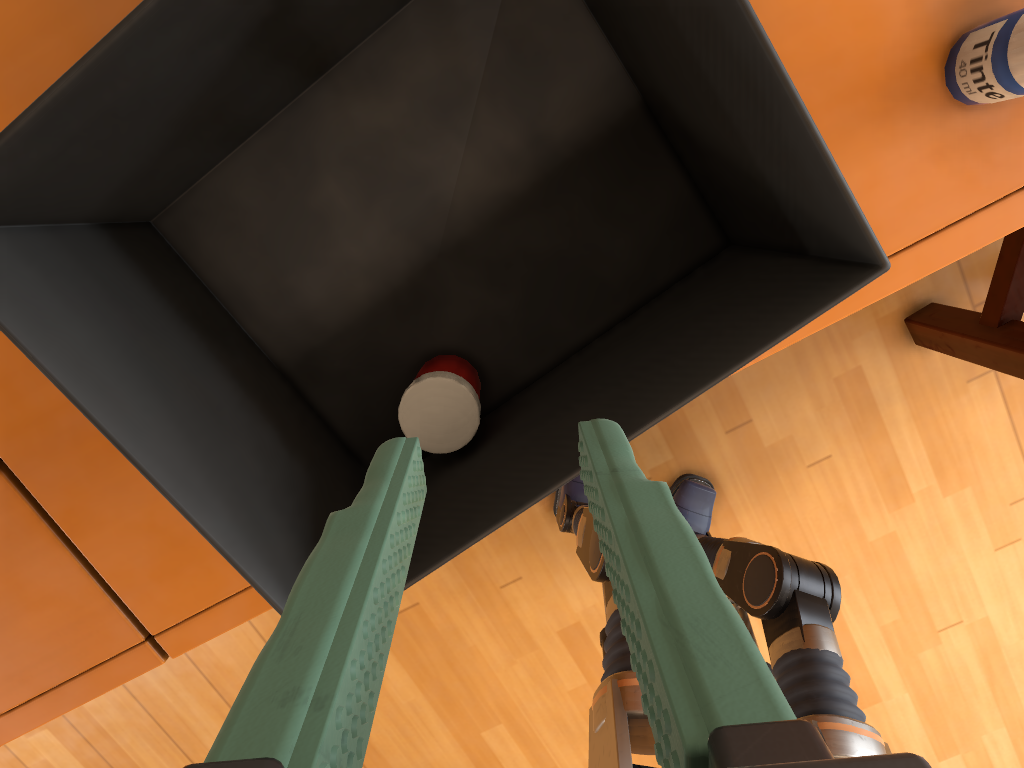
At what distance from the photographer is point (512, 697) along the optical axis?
1.554 m

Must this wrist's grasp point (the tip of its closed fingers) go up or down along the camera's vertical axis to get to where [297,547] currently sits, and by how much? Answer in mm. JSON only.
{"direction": "down", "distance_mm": 48}

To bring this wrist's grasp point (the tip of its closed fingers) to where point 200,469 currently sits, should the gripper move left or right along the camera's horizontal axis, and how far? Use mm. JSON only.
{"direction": "left", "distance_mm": 114}

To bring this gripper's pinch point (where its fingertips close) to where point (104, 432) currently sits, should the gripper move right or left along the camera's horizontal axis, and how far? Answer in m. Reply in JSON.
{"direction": "left", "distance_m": 0.132}

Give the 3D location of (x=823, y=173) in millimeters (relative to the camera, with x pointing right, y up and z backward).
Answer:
(96, 65, -187)

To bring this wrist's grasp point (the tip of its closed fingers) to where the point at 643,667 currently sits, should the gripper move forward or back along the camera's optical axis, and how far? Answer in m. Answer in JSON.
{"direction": "back", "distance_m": 0.078}

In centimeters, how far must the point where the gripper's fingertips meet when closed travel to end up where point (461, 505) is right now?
8.7

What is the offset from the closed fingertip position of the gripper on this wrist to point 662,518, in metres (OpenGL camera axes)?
(0.031, -0.005, 0.053)

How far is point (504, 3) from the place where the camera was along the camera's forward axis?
0.283 metres

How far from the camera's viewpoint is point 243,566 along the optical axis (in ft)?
0.713

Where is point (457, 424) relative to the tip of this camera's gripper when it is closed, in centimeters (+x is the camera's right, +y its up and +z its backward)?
(-2.3, 0.1, -11.7)

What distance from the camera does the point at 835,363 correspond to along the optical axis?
1.323 metres

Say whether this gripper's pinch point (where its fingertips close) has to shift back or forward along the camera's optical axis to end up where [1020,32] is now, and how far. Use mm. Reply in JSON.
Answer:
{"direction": "forward", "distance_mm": 85}

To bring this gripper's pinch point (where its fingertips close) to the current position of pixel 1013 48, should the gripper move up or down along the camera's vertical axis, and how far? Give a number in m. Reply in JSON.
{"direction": "up", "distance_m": 0.161}

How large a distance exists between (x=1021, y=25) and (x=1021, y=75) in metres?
0.019

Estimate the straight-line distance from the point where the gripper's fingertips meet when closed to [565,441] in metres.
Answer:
0.071

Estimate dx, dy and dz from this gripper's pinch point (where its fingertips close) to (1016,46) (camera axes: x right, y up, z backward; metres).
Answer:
(0.214, 0.161, -0.086)

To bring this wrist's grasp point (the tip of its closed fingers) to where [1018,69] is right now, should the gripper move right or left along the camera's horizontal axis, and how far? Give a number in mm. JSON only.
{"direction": "right", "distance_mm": 216}
